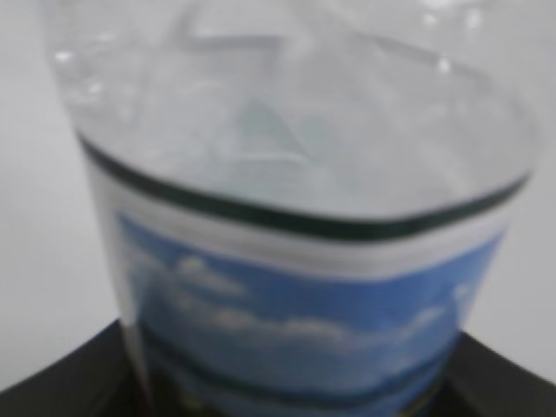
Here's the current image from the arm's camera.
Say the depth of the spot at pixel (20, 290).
27.1 centimetres
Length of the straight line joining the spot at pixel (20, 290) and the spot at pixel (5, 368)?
5.1 centimetres
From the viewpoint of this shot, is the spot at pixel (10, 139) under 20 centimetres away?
no
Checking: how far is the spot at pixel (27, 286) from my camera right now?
27.6 centimetres
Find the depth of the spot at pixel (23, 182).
32.1 centimetres
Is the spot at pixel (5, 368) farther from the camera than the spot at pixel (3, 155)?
no
